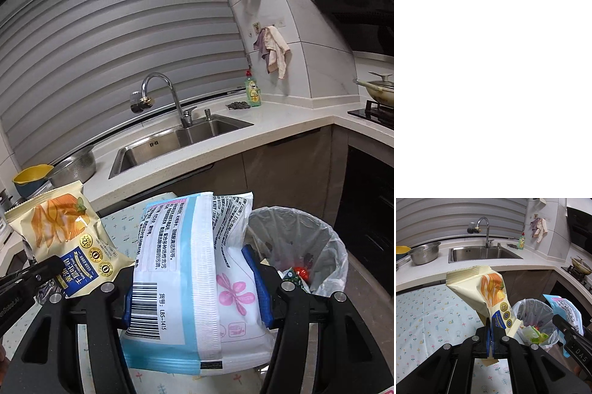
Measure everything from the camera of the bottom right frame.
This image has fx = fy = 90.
Between the floral tablecloth seen at <415, 318> and the colander seen at <425, 253>, the greater distance from the camera belongs to the colander.
The white counter seen at <535, 262> appears at a camera distance of 27.7 inches.
As far as I can tell, the trash bin seen at <548, 309> is 16.3 inches from the camera.
The depth of the cream snack bag seen at <478, 291> is 4.1 inches.
Along the camera's viewing axis, point <532, 283> is 32.6 inches out.
As far as I can tell, point <498, 290> is 5.9 inches from the camera.
From the lens, point <503, 242> is about 39.6 inches away.
The Euclidean distance from the colander seen at <425, 253> to the floral tablecloth seen at <415, 318> measures 16.8 inches.
